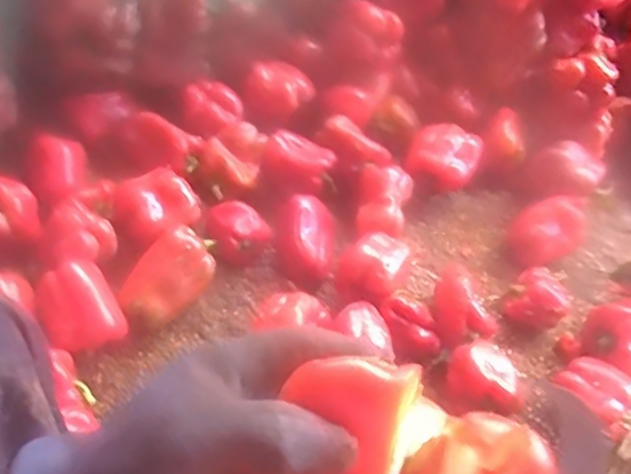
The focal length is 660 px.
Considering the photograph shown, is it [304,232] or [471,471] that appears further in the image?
[304,232]

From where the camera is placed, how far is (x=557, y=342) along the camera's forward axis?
792 mm

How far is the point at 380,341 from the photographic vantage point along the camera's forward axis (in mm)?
721

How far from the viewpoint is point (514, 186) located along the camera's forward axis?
3.040ft

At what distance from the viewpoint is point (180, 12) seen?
0.916m

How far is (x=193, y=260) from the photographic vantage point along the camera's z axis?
2.562ft

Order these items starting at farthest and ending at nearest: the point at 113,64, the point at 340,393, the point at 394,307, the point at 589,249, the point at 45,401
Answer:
the point at 113,64 → the point at 589,249 → the point at 394,307 → the point at 45,401 → the point at 340,393

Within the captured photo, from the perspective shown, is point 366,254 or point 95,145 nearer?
point 366,254

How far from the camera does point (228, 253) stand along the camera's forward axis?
834 mm

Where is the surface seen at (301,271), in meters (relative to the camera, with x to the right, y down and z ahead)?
(-0.018, 0.044, 0.823)

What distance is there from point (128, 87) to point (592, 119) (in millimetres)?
664

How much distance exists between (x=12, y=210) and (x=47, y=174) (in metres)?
0.068

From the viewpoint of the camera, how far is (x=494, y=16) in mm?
917

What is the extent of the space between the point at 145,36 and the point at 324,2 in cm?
26.6

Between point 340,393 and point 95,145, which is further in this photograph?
point 95,145

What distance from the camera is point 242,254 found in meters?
0.846

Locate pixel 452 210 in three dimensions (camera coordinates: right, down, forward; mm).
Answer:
(189, -37, 906)

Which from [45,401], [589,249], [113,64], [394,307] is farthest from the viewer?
[113,64]

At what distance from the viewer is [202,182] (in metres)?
0.882

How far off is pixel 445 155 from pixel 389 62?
0.172 meters

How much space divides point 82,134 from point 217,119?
0.232m

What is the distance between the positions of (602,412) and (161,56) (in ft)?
2.427

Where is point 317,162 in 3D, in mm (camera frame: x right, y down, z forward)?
(2, -100, 877)
